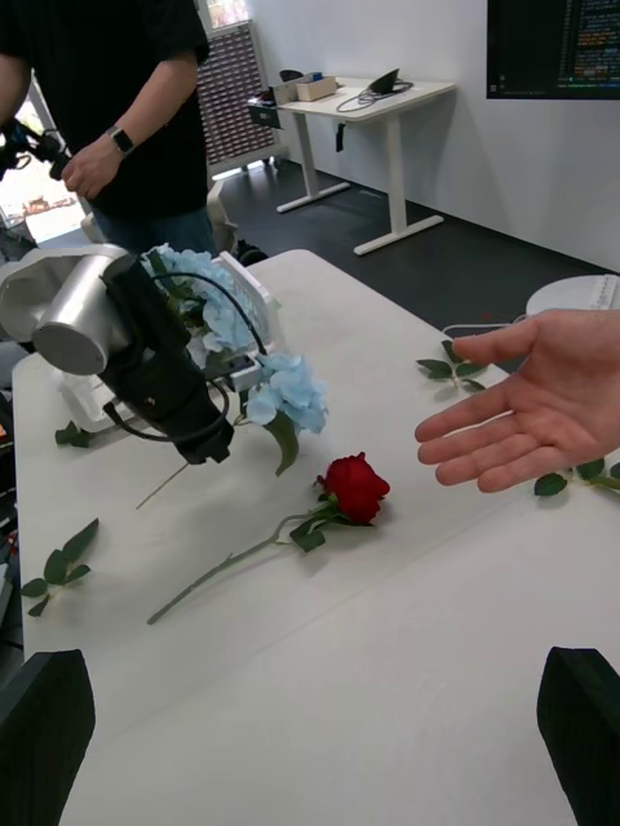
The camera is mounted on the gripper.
**Which has fewer pixel columns between it and the image's left edge: the red flower at (358, 492) or the monitor at (552, 49)?
[A] the red flower [B] the monitor**
A

**Moving straight from the camera at a steady speed, which of the monitor at (552, 49) or the red flower at (358, 492) would be reached sooner?
[A] the red flower [B] the monitor**
A

**Which side of the red flower at (358, 492) would I tap, left or right as seen in the image, to move it farther from the monitor at (552, 49)?
[A] right [B] left**
A

**Stretching a string straight from the camera to each, which of the monitor at (552, 49) or the red flower at (358, 492) needs more string?
[A] the monitor [B] the red flower**
A

